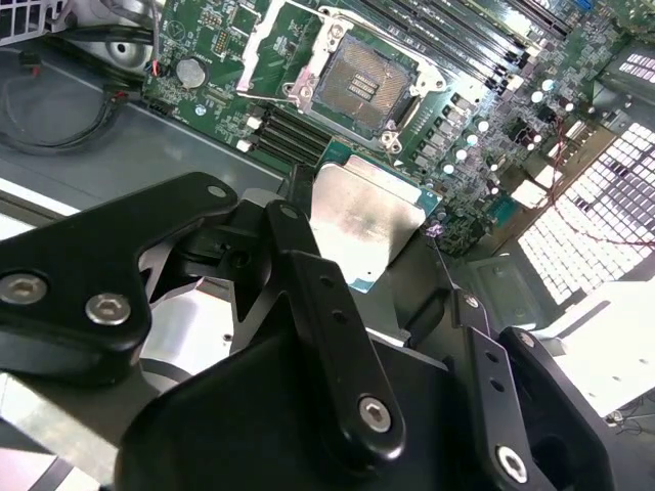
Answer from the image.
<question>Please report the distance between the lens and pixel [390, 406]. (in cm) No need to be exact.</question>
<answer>Close to 6 cm.</answer>
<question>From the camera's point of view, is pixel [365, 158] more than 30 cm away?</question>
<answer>Nope</answer>
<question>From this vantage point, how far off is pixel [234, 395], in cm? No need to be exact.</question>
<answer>It's roughly 6 cm from the lens.</answer>
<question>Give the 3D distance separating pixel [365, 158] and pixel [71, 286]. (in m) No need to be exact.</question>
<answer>Straight line: 0.10 m.</answer>
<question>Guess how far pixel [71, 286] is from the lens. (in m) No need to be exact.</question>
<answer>Approximately 0.06 m.</answer>
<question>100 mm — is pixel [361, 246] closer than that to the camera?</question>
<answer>Nope</answer>
